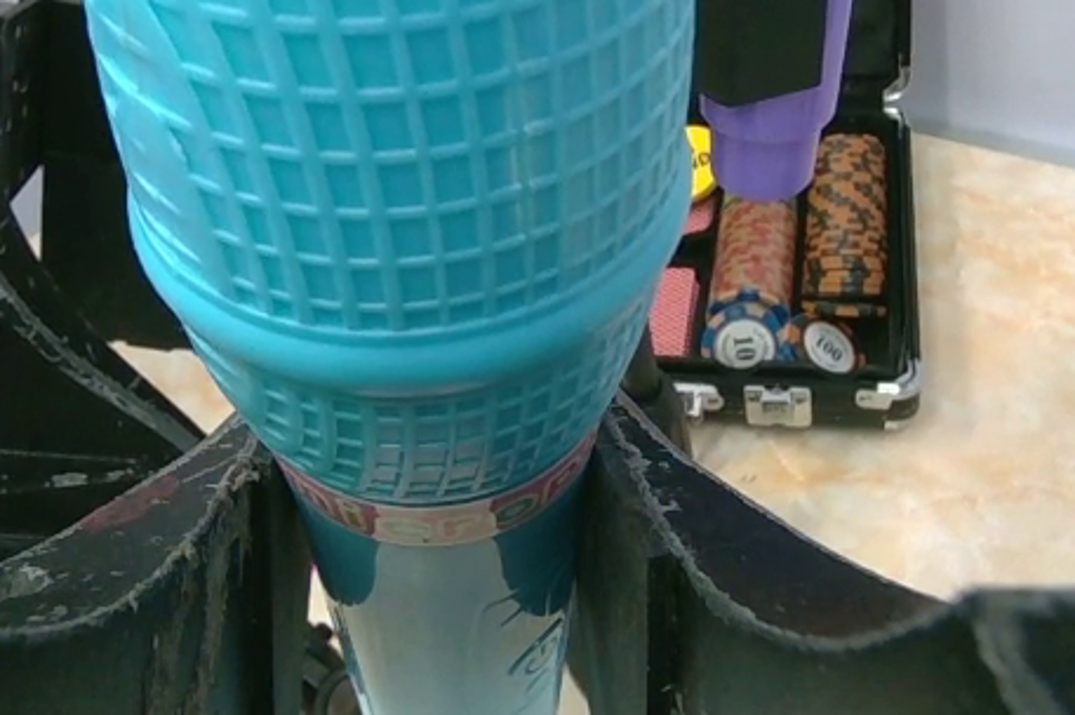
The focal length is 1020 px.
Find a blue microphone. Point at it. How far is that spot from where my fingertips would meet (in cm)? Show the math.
Where the fingertips would meet: at (448, 390), depth ≈ 14.9 cm
Blue microphone: at (384, 78), depth ≈ 6.2 cm
Ahead = object depth - fingertip depth = 6.2 - 14.9 = -8.7 cm
Right of the fingertips ≈ -0.2 cm
Down from the fingertips ≈ -3.1 cm
Straight-line distance = √(ahead² + right² + down²) = √((-8.7)² + (-0.2)² + (-3.1)²) = 9.2 cm
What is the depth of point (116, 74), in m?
0.07
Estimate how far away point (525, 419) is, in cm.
8.7
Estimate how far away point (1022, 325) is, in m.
0.49
